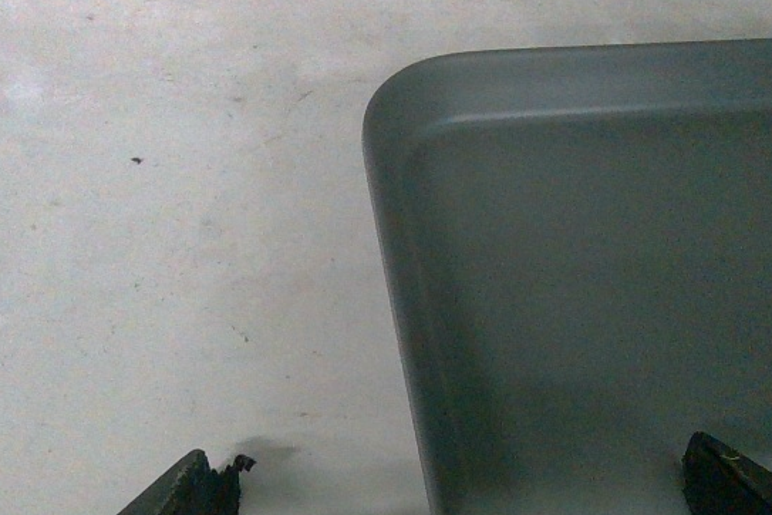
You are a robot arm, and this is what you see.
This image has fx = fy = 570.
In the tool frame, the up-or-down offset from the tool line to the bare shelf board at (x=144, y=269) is 1.7 cm up.
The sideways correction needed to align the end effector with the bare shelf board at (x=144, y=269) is 6.3 cm to the left.
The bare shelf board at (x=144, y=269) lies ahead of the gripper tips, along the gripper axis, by 4.3 cm.
